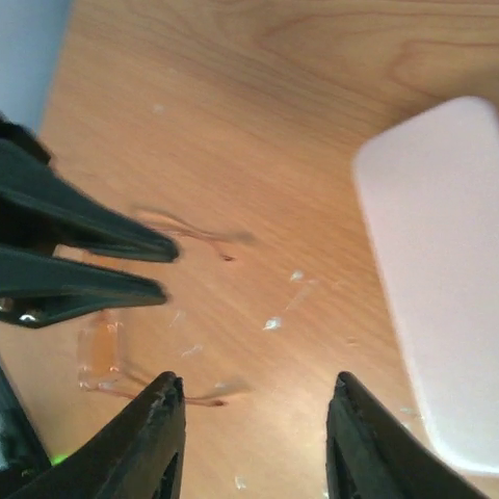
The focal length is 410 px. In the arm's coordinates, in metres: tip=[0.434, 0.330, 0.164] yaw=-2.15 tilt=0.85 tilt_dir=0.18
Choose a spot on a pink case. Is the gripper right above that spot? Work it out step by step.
Pink case: pixel (487, 332)
Spot straight below the gripper: (417, 335)
Error right in the picture ≈ 0.029 m
Error up in the picture ≈ 0.003 m
Picture right, in the arm's axes = (cos(yaw), sin(yaw)) = (cos(-2.15), sin(-2.15)) = (-0.547, -0.837)
Picture up, in the arm's axes = (-sin(yaw), cos(yaw)) = (0.837, -0.547)
Move = error right * picture right + error up * picture up = 0.029 * (-0.547, -0.837) + 0.003 * (0.837, -0.547) = (-0.013, -0.026) m
Target = tip + move = (0.434, 0.330) + (-0.013, -0.026) = (0.421, 0.304) m
Length of the move = sqrt((-0.013)^2 + (-0.026)^2) = 0.029 m
Lined up (within 0.02 m)? 0.029 >= 0.02, so no
